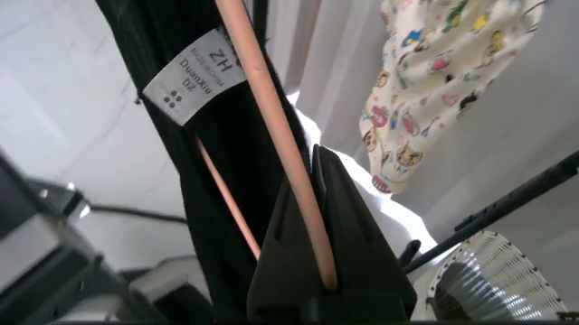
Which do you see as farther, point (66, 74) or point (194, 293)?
point (66, 74)

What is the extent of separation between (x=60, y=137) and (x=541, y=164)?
174.2 cm

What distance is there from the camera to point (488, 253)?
0.759 metres

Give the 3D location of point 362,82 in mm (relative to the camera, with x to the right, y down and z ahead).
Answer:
(295, -313, 1143)

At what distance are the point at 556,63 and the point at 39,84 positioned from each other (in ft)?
6.353

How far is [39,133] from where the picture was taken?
4.039 feet

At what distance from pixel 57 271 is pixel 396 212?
1163mm

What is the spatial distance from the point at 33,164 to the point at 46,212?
107.8cm

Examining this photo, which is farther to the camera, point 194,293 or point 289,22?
point 289,22

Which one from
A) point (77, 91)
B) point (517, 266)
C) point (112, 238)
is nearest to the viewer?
point (517, 266)

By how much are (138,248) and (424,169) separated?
112.1 centimetres

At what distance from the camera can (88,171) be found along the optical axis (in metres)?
1.162

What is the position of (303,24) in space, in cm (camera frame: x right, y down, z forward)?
(6.8, -56.3, 119.1)

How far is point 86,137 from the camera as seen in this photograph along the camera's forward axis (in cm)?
123.3

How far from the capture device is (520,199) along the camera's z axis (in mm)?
542

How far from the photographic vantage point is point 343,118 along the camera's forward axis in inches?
51.77

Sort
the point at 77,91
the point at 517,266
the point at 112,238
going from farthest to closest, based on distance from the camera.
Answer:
the point at 77,91
the point at 112,238
the point at 517,266

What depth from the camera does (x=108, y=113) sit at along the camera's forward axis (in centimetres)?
130.5

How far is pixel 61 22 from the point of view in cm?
156.1

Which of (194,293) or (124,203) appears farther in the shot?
(124,203)

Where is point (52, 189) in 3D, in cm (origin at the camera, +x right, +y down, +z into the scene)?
(-89.5, 10.2, 109.9)

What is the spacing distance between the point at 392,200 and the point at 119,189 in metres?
1.114

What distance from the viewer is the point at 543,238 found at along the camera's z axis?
0.931m
